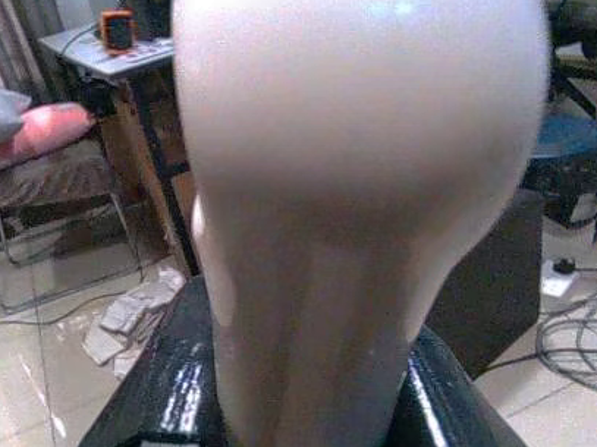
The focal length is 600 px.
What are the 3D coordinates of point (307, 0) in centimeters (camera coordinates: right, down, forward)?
(0.1, -2.1, 5.9)

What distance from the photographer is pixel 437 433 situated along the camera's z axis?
0.060m

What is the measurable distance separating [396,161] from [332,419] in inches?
1.01

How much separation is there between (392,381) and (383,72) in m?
0.030

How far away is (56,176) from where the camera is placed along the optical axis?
1.484 meters

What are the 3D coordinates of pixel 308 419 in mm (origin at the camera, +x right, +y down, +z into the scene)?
(1, 19, 58)

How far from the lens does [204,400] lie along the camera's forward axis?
0.061 m

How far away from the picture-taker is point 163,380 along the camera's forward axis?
6.3 cm

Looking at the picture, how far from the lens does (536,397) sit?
3.326 feet

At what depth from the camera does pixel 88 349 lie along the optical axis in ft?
4.364

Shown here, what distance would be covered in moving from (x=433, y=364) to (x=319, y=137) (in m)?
0.029

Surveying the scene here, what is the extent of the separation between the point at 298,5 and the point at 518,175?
2.9cm

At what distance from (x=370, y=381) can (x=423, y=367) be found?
0.012 m

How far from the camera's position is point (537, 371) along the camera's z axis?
106.2 cm

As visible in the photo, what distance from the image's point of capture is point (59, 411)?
1172mm

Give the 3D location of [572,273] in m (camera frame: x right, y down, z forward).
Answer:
(0.541, 0.102, 1.240)

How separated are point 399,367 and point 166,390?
2.4 cm

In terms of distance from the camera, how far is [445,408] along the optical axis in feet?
0.204
